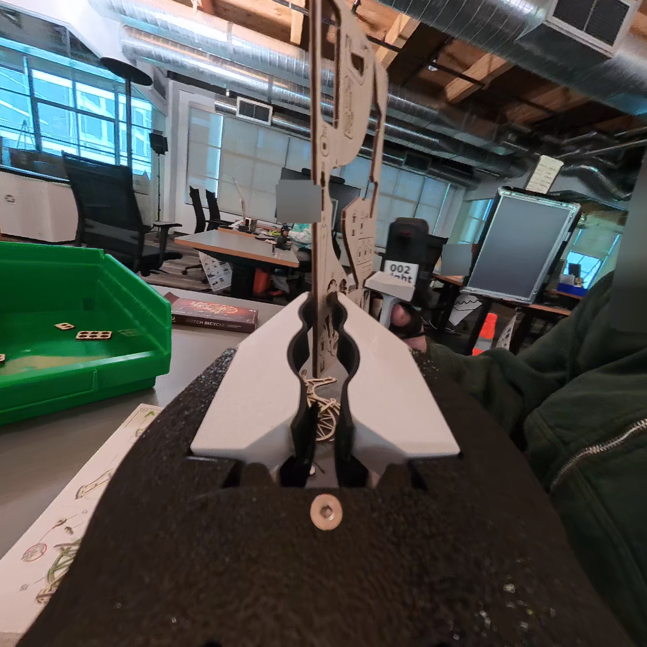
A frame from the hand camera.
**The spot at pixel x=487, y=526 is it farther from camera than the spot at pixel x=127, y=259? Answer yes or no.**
no

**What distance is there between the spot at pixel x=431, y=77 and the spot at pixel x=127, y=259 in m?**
~5.12 m

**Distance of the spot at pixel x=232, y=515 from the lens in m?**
~0.05 m

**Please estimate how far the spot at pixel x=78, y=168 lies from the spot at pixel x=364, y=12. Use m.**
~3.91 m

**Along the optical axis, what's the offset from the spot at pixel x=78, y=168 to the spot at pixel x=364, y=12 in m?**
~1.71 m

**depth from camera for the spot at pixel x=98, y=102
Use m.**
~4.13 m

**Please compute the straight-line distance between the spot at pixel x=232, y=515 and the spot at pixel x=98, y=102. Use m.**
~6.31 m

